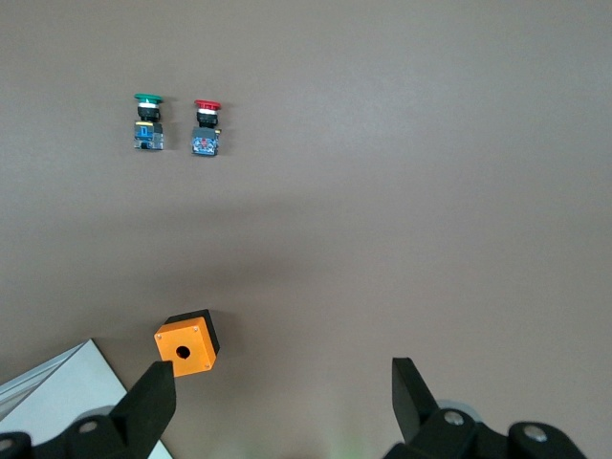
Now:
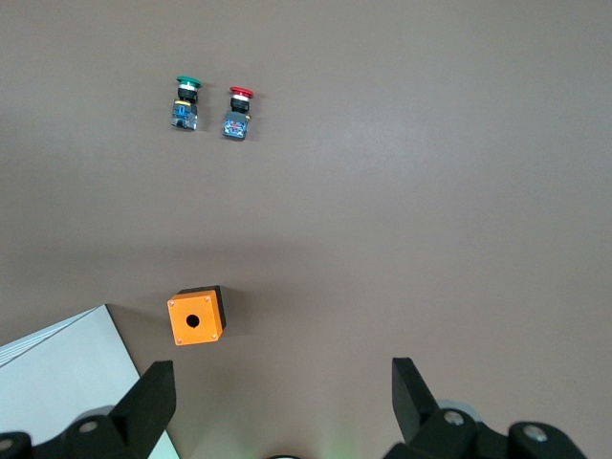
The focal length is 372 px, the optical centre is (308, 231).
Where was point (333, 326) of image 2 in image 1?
[330, 339]
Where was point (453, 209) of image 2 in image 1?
[447, 209]
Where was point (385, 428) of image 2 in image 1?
[392, 433]
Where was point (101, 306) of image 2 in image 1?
[88, 341]
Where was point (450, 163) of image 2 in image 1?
[441, 161]
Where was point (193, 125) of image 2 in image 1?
[159, 145]
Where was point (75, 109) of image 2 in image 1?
[28, 138]
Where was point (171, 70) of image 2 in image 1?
[129, 86]
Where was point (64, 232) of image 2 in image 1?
[38, 270]
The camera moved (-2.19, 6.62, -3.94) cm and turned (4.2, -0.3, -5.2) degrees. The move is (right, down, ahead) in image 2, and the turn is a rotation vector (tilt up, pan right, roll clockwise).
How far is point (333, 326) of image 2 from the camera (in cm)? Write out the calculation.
Same point in image 1: (330, 339)
Lens distortion: small
With the camera's turn undone = (330, 339) rotated by (-4.2, 0.3, 5.2) degrees = (321, 371)
Parallax in y = 371 - 326 = 45 px
Pixels from centre = 371 - 231 = 140 px
Depth = (focal length * move down - pixels from centre * move ahead) / parallax = (372 * 6.62 - 140 * (-3.94)) / 45 = (2462.64 - (-551.6)) / 45 = 3014.24 / 45 = 67.0 cm
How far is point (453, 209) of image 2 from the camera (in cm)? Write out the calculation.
Same point in image 1: (447, 209)
Lens distortion: small
With the camera's turn undone = (447, 209) rotated by (-4.2, 0.3, 5.2) degrees = (449, 249)
Parallax in y = 249 - 209 = 40 px
Pixels from centre = 249 - 231 = 18 px
Depth = (focal length * move down - pixels from centre * move ahead) / parallax = (372 * 6.62 - 18 * (-3.94)) / 40 = (2462.64 - (-70.92)) / 40 = 2533.56 / 40 = 63.3 cm
